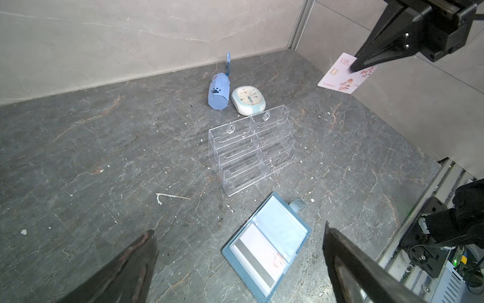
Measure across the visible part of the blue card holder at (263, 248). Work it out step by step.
Real span ≈ 15.6 cm
Edges: (242, 279), (298, 215)
Apparent span = sqrt((298 - 242)^2 + (279 - 215)^2) = 85 px
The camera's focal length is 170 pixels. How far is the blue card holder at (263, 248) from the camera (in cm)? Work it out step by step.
Depth = focal length * real span / apparent span = 170 * 15.6 / 85 = 31.2 cm
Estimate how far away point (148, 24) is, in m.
0.48
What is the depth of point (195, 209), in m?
0.34
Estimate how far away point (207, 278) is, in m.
0.28
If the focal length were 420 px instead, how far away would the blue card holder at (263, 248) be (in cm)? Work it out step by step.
Depth = focal length * real span / apparent span = 420 * 15.6 / 85 = 77.1 cm
